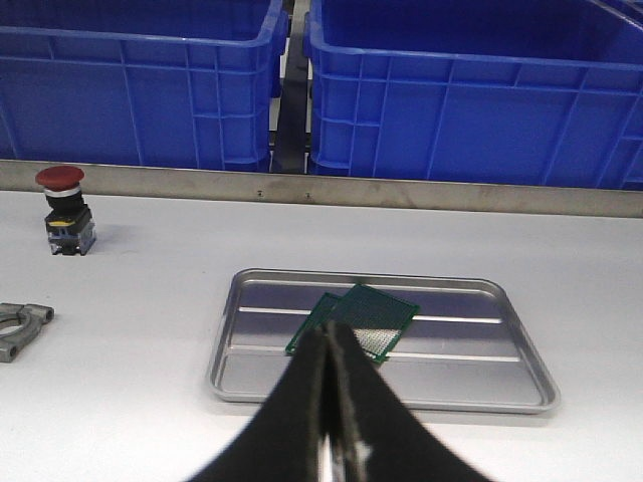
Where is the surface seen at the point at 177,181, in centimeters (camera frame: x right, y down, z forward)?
(-16.4, -5.6, 57.6)

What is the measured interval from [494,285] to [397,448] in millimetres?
400

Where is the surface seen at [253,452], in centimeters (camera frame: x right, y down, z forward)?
(-0.9, 3.1, 6.8)

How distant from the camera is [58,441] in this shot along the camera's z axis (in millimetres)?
294

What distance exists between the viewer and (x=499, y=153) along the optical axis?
565 mm

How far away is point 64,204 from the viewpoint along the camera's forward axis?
444 millimetres

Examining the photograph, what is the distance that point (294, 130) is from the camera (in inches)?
26.42

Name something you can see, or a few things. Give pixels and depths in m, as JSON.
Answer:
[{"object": "grey metal tray", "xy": [473, 345], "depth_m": 0.383}]

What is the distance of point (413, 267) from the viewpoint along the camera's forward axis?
480 mm

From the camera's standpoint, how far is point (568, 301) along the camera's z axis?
445 millimetres

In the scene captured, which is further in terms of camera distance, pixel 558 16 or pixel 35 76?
pixel 558 16

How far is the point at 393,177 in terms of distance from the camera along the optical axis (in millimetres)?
587

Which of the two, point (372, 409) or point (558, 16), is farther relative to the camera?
point (558, 16)

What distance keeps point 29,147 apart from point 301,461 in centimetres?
60.7

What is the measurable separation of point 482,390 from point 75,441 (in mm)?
262

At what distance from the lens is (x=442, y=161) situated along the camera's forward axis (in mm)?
573

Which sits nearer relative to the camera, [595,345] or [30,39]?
[595,345]

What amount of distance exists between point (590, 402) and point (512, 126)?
0.308 metres
